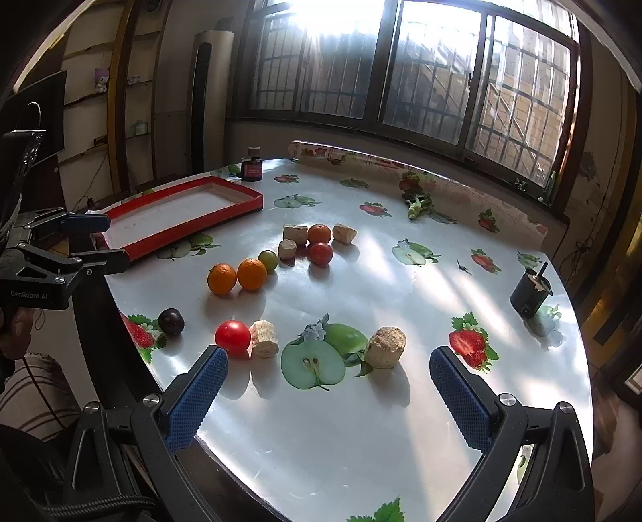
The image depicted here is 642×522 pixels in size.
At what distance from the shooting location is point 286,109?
5.899 ft

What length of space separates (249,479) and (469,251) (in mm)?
522

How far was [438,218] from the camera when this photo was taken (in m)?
0.574

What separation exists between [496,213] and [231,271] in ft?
2.376

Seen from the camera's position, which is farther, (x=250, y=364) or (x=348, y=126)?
(x=348, y=126)

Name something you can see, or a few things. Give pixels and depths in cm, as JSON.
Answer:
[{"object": "black cup", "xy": [529, 295], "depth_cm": 29.5}, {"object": "dark plum", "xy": [171, 321], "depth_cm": 19.8}, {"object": "red-rimmed tray", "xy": [192, 223], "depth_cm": 33.4}]

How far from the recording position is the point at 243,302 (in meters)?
0.262

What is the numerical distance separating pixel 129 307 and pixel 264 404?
0.642 feet

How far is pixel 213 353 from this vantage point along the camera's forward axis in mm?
97

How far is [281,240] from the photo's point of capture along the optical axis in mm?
378

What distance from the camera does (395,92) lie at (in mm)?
1303

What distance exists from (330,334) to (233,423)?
0.129 meters

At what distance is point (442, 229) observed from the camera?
517mm

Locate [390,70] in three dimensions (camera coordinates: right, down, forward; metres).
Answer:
(0.417, -1.364, 1.176)

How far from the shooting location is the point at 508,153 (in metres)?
1.096

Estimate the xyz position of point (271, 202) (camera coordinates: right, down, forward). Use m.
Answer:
(-0.116, -0.154, 0.493)

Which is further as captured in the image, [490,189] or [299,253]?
[490,189]

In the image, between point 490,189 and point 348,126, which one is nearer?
point 490,189
